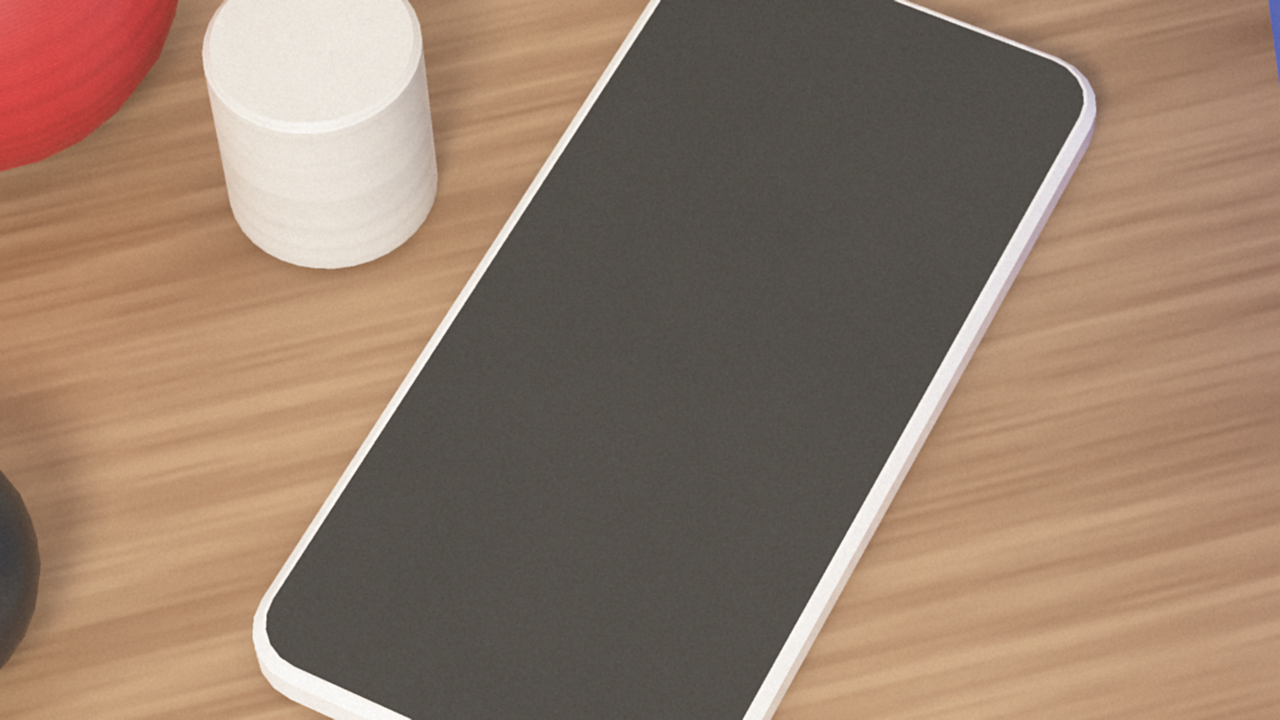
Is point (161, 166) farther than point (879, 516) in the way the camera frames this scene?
Yes

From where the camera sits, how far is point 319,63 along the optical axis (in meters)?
0.573

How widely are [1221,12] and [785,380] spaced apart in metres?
0.107

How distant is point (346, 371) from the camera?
0.587 m

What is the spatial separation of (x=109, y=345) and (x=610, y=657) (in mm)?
100

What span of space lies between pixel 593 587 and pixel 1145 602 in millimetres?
82

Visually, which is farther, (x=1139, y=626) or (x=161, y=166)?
(x=161, y=166)

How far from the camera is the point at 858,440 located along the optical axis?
56.8cm

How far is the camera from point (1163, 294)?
0.591 m

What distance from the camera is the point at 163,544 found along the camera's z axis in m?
0.570

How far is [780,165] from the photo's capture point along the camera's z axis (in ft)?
1.958

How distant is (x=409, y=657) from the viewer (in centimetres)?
54.9

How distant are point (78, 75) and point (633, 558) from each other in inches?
4.44

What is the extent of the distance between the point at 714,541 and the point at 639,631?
19mm

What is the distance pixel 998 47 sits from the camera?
1.997 ft

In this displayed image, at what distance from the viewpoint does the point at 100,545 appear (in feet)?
1.872

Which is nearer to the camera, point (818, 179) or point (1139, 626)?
point (1139, 626)

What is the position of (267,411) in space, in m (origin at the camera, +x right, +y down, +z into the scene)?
(-0.057, 0.008, 0.583)

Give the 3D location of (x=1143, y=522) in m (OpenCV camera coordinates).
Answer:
(0.076, 0.024, 0.568)

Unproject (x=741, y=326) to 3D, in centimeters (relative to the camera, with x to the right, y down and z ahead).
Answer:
(1.6, -0.5, 58.0)
